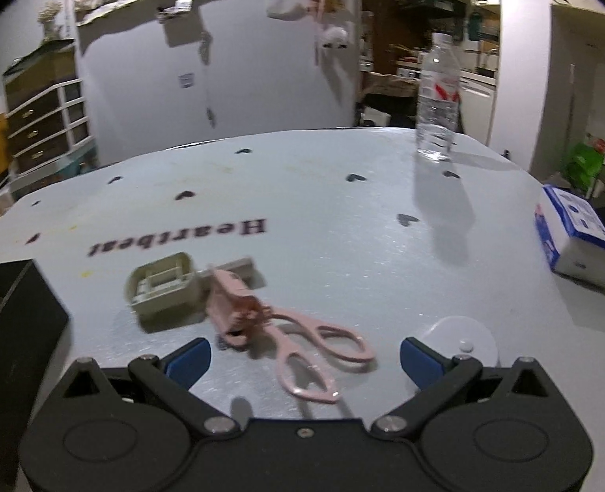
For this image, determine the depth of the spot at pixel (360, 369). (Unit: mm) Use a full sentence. In camera coordinates, the spot at pixel (360, 369) has a depth of 170 mm.
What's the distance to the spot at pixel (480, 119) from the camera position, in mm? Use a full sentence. Along the camera's viewing axis, the spot at pixel (480, 119) is 1638 mm out.
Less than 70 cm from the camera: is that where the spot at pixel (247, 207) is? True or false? true
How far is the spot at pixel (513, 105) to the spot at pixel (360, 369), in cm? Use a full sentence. The estimated distance from the spot at pixel (360, 369) to the spot at pixel (513, 105) is 192 cm.
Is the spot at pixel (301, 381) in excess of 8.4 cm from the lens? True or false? true
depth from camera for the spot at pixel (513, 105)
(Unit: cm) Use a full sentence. In camera coordinates, the spot at pixel (513, 105) has a depth of 129 cm.
